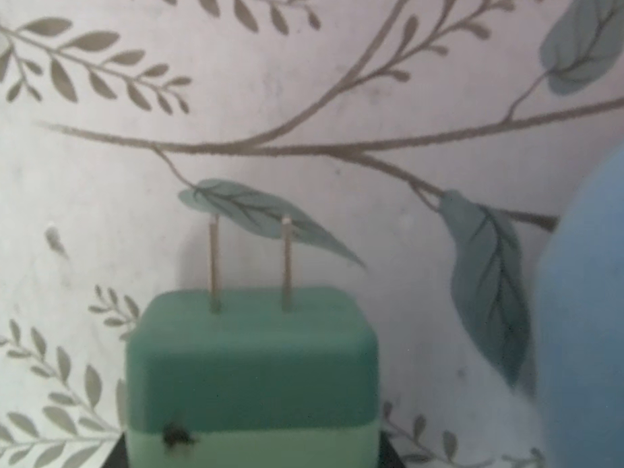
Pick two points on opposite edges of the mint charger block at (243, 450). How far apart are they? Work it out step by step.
True size ≈ 4.1 cm
Edges: (129, 453), (378, 447)
Size in the image = √((378 - 129)² + (453 - 447)²) = 249 px
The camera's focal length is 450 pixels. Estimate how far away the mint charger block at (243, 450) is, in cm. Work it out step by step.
Distance from the camera = focal length × true size / size in the image = 450 × 4.1 / 249 = 7.4 cm
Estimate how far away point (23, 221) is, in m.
0.10
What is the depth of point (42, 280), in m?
0.10
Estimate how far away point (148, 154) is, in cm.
9.8
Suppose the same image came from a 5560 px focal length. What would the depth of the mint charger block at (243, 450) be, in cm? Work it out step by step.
Distance from the camera = focal length × true size / size in the image = 5560 × 4.1 / 249 = 91.6 cm
